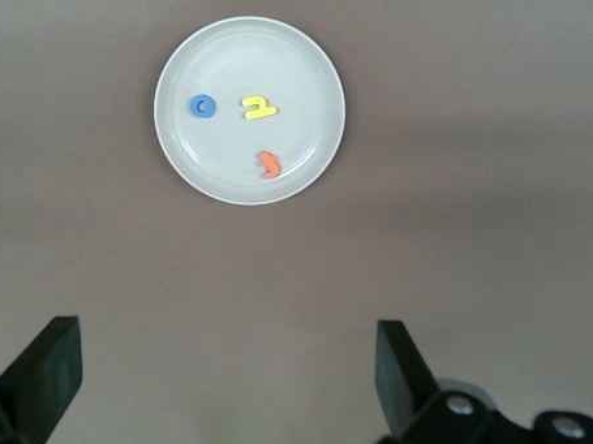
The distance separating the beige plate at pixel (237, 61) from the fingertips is 39.7 cm.
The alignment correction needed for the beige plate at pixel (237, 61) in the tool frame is 1.6 cm left and 10.7 cm up.
